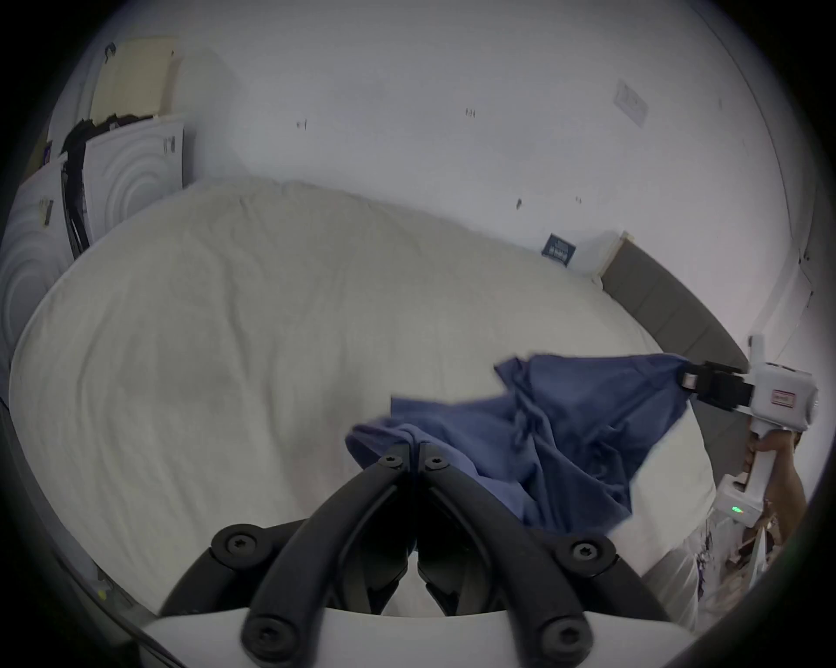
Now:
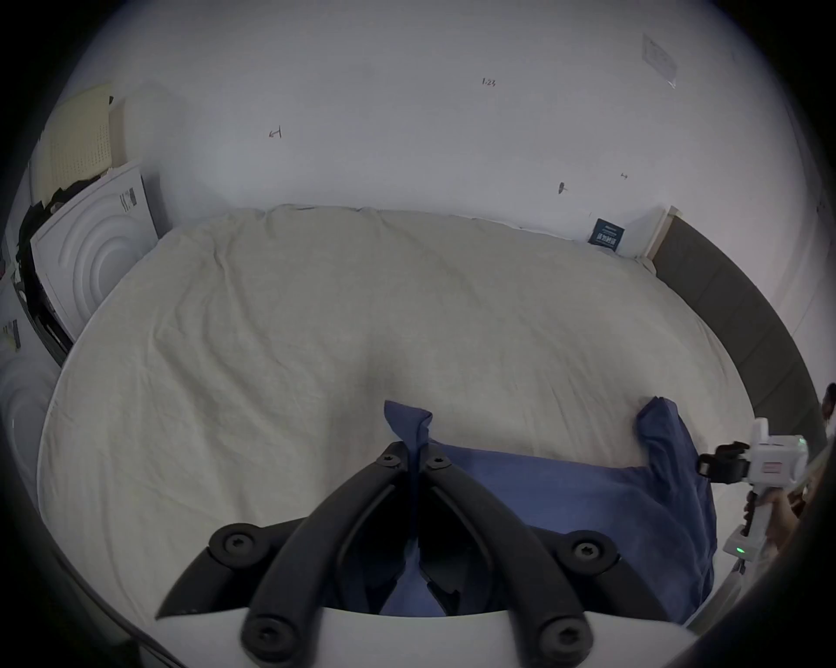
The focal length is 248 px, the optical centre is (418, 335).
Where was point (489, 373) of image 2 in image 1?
[415, 283]
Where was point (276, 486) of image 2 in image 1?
[261, 302]
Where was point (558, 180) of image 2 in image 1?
[517, 196]
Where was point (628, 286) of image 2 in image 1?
[563, 283]
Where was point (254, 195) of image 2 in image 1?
[272, 169]
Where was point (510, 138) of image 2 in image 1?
[480, 158]
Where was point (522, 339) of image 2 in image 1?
[446, 276]
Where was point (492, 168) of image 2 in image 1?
[463, 180]
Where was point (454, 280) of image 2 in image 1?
[408, 241]
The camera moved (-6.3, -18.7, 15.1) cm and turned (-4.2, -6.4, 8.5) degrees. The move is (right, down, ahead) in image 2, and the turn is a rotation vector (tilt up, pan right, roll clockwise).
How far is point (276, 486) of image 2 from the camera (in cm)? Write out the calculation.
Same point in image 1: (261, 302)
Lens distortion: too large to triangulate
Estimated depth ≈ 18.5 cm
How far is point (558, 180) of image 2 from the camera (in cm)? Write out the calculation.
Same point in image 1: (517, 196)
Lens distortion: too large to triangulate
Estimated depth ≈ 66.7 cm
